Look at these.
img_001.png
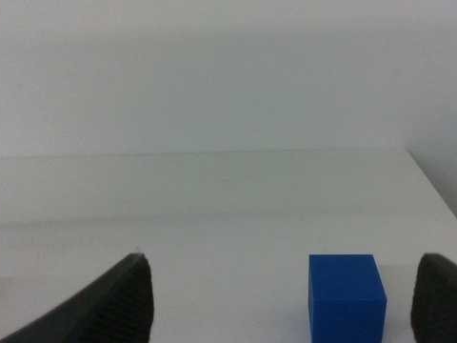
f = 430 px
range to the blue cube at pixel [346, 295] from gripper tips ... 19 cm
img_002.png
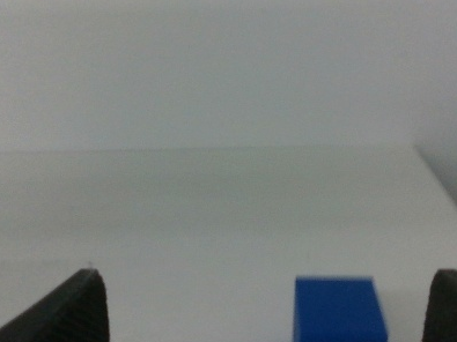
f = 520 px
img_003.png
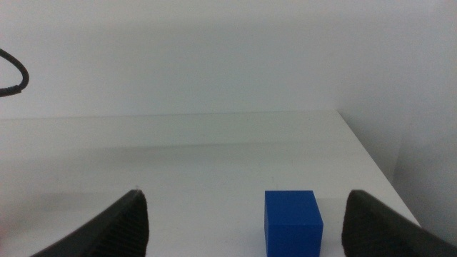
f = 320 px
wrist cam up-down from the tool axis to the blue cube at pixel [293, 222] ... 11 cm down
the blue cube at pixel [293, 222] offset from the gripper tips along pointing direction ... 15 cm
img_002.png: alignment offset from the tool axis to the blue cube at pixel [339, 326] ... 5 cm to the right; 11 cm down
